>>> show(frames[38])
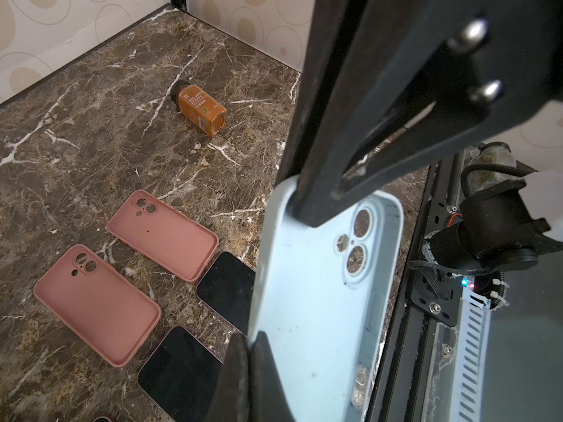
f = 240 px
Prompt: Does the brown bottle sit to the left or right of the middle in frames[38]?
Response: left

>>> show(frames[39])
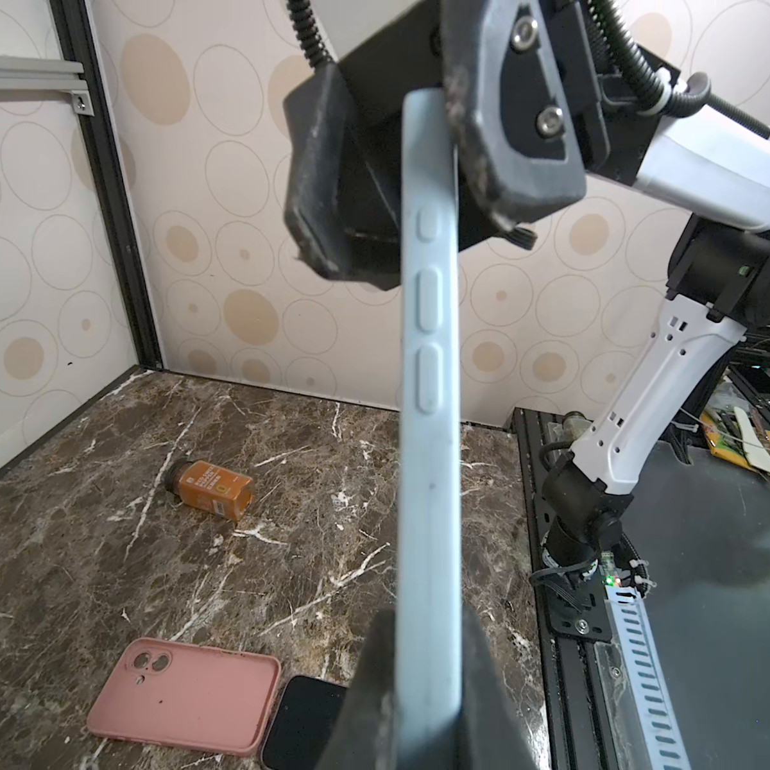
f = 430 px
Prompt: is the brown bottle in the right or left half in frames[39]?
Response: left

